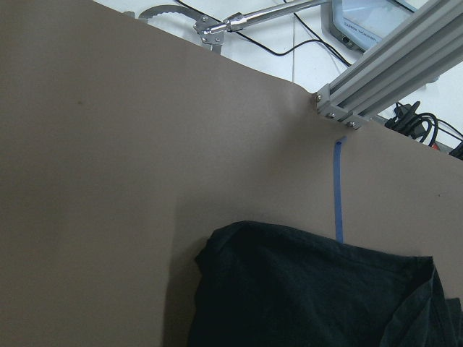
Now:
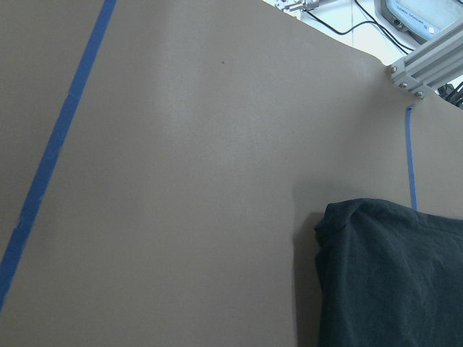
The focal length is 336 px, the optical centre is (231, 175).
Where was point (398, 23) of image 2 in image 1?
[348, 41]
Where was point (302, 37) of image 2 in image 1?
[200, 66]
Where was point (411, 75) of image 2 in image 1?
[338, 104]
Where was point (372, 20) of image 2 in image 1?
[317, 39]
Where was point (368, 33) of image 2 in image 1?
[312, 53]
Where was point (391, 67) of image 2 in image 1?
[316, 95]
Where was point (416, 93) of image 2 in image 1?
[348, 124]
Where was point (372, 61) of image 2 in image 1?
[294, 90]
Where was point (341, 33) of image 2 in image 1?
[279, 54]
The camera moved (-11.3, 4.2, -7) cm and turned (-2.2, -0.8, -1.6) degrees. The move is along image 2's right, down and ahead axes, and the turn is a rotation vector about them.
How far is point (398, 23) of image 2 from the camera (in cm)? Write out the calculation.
In image 1: (348, 41)
Lens distortion: small
With the camera's turn undone = (348, 41) rotated by (2.2, 0.8, 1.6) degrees = (359, 29)
Parallax in x = 359 − 398 = -39 px
Pixels from centre = 359 − 231 = 128 px
Depth = (focal length × move right − pixels from centre × move ahead) ÷ parallax = (336 × (-11.3) − 128 × (-7)) ÷ (-39) = (-3796.8 − (-896)) ÷ (-39) = -2900.8 ÷ (-39) = 74.4 cm
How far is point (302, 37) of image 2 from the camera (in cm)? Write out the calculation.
In image 1: (200, 66)
Lens distortion: small
With the camera's turn undone = (200, 66) rotated by (2.2, 0.8, 1.6) degrees = (208, 51)
Parallax in x = 208 − 302 = -94 px
Pixels from centre = 208 − 231 = -23 px
Depth = (focal length × move right − pixels from centre × move ahead) ÷ parallax = (336 × (-11.3) − (-23) × (-7)) ÷ (-94) = (-3796.8 − 161) ÷ (-94) = -3957.8 ÷ (-94) = 42.1 cm
